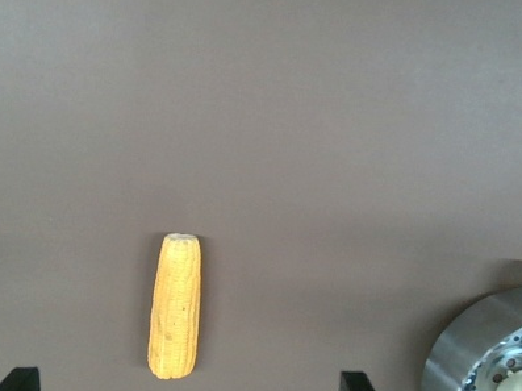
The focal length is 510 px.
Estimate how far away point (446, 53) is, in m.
0.523
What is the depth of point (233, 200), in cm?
54.2
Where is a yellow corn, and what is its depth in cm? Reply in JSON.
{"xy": [176, 299], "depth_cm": 51.2}
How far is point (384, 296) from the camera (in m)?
0.569
